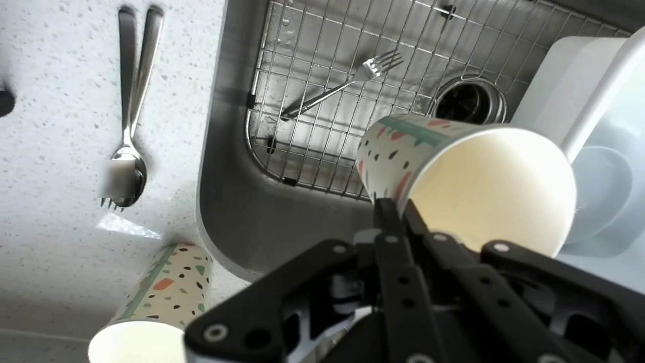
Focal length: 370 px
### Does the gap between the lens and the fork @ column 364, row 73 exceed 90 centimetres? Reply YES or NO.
NO

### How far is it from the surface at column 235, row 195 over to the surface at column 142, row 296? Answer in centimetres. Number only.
21.3

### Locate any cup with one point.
column 468, row 177

